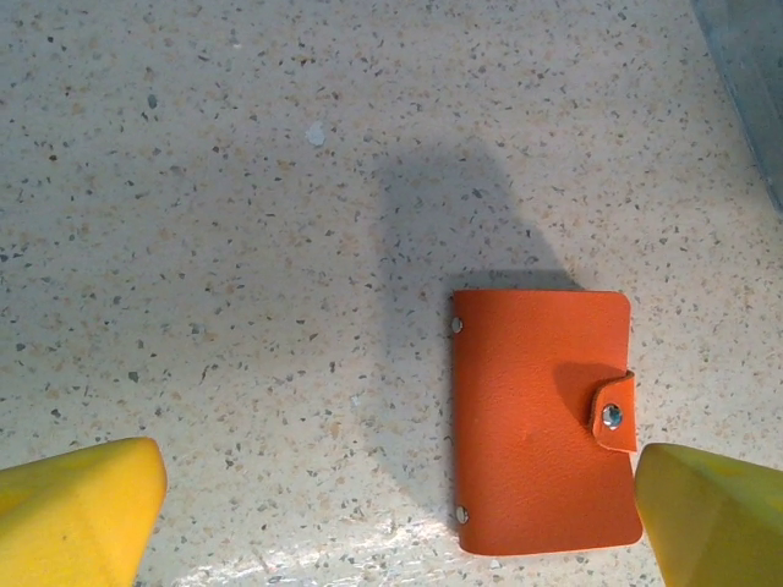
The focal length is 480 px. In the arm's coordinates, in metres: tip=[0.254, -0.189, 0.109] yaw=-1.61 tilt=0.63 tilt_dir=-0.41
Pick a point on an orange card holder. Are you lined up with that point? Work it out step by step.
Orange card holder: at (545, 424)
Where the gripper would land if lowered vertically: (336, 405)
Offset right in the picture ≈ 0.081 m
Offset up in the picture ≈ -0.008 m
Picture right, in the arm's axes = (cos(yaw), sin(yaw)) = (cos(-1.61), sin(-1.61)) = (-0.039, -0.999)
Picture up, in the arm's axes = (-sin(yaw), cos(yaw)) = (0.999, -0.039)
Move = offset right * picture right + offset up * picture up = 0.081 * (-0.039, -0.999) + (-0.008) * (0.999, -0.039) = (-0.011, -0.081) m
New position = tip + move = (0.254, -0.189) + (-0.011, -0.081) = (0.243, -0.270) m
Distance to move = sqrt((-0.011)^2 + (-0.081)^2) = 0.082 m
Lined up (within 0.02 m)? 0.082 >= 0.02, so no
